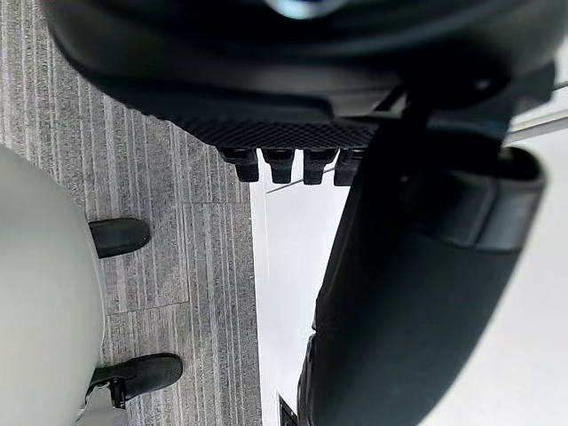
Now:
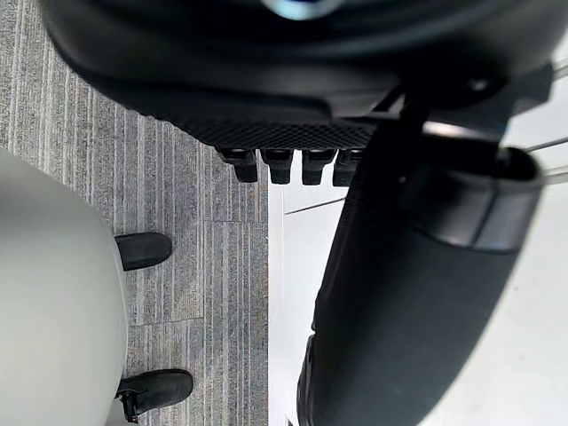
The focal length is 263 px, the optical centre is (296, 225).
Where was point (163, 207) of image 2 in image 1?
[138, 190]
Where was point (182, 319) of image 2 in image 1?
[167, 305]
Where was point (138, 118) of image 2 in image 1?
[104, 96]
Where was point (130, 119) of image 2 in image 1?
[94, 97]
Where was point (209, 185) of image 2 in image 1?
[185, 166]
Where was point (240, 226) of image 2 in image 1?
[221, 208]
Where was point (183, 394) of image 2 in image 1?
[173, 377]
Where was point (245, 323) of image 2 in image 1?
[232, 305]
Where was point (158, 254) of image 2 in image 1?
[135, 239]
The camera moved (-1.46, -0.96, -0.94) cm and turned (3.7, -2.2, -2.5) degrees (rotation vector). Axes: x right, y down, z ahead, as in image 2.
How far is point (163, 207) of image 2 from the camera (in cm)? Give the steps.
Same point in image 1: (138, 190)
Lens distortion: small
Corrected for the turn = (138, 190) rotated by (-3.7, 2.2, 2.5) degrees = (154, 201)
Parallax in x = 154 - 163 = -9 px, too small to triangulate
Depth by eye: about 54.7 cm
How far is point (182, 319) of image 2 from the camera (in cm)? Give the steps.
Same point in image 1: (167, 305)
Lens distortion: small
Corrected for the turn = (167, 305) rotated by (-3.7, 2.2, 2.5) degrees = (173, 317)
Parallax in x = 173 - 182 = -9 px, too small to triangulate
Depth by eye: about 54.9 cm
